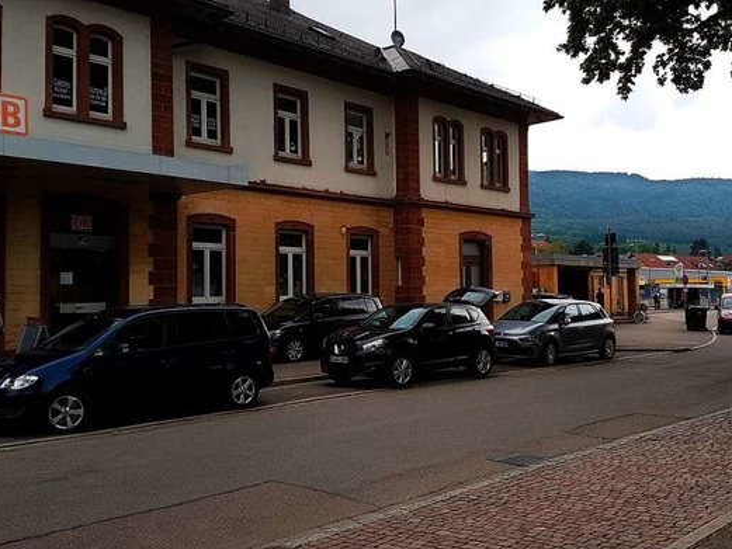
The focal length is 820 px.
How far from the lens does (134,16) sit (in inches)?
720

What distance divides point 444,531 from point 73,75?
47.6 feet

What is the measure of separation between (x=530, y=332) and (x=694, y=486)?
41.1 ft

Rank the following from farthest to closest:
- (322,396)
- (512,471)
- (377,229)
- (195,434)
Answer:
(377,229), (322,396), (195,434), (512,471)

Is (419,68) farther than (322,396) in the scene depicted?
Yes

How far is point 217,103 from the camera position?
2124cm

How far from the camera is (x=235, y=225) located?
69.9ft

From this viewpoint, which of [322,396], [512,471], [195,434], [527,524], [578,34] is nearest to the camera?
[527,524]

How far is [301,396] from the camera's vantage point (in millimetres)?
14217

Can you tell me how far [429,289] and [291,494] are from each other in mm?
19611

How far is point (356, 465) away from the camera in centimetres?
852

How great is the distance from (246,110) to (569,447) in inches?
590

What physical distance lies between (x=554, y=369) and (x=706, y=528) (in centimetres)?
1342

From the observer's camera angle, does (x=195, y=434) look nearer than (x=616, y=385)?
Yes

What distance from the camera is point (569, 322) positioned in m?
20.6

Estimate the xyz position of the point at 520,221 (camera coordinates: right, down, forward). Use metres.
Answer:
(5.96, -2.06, 31.34)

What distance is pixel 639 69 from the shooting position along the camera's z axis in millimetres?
17465

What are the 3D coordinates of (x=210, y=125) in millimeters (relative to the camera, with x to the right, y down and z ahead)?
(-3997, -3825, 21085)

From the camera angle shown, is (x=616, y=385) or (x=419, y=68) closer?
(x=616, y=385)

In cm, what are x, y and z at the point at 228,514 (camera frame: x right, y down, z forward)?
(-112, 195, 674)

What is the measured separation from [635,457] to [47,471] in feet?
19.9

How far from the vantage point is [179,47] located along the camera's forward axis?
20036mm

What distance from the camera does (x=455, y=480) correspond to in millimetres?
7826
